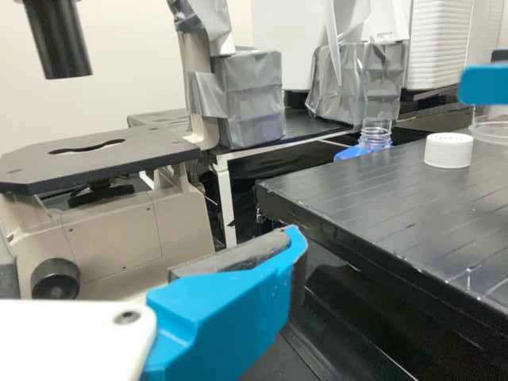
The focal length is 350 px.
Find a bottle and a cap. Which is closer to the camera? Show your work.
Bottle: pixel (375, 133), depth ≈ 40.6 cm
Cap: pixel (448, 150), depth ≈ 31.6 cm
Compare the depths: 31.6 < 40.6
Answer: cap
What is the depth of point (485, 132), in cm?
40.1
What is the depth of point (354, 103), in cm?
49.9
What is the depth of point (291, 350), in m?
0.330
